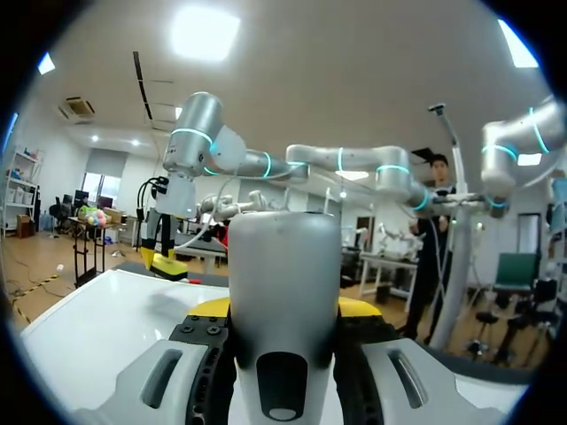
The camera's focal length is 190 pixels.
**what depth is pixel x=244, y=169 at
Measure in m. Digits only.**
0.57

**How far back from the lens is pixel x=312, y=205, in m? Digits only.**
5.38

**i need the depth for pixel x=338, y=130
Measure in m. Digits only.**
2.65

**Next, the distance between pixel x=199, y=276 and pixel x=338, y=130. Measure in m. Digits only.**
2.85

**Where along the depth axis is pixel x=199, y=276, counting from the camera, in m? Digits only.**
0.57

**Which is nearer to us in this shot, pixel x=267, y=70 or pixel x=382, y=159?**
pixel x=382, y=159

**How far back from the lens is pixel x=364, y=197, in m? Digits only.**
5.24

